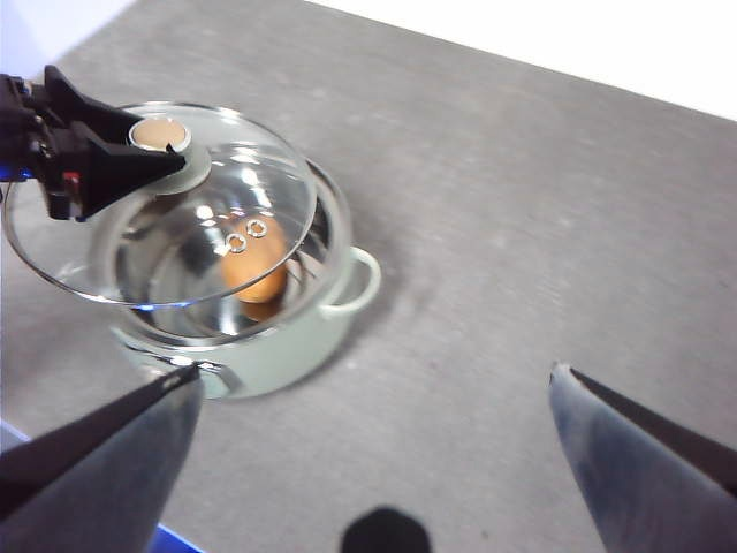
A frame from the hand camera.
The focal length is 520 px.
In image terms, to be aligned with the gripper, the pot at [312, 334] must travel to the right.
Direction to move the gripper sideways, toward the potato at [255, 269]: left.
